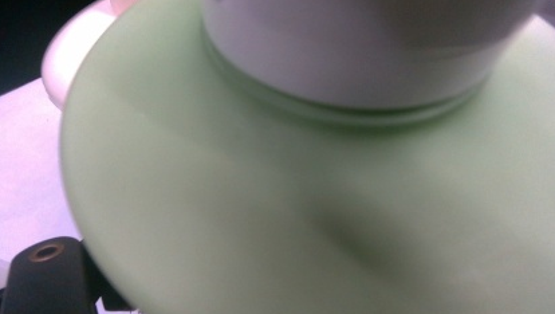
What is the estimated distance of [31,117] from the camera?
12.17 inches

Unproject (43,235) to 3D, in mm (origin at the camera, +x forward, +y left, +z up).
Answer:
(238, 195, -65)

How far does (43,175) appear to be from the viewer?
270 mm

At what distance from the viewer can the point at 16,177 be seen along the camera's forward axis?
267 mm

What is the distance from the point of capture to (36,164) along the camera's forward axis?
27.7cm

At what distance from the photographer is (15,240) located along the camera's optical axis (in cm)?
23.5

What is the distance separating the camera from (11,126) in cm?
30.1

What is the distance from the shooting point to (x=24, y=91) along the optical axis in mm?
331

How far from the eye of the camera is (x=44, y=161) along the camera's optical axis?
0.916ft

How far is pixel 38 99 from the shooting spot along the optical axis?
325 millimetres

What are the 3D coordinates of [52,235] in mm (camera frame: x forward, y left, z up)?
(239, 188, -65)

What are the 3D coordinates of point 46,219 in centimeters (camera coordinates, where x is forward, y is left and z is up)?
(24.6, 19.9, -5.4)
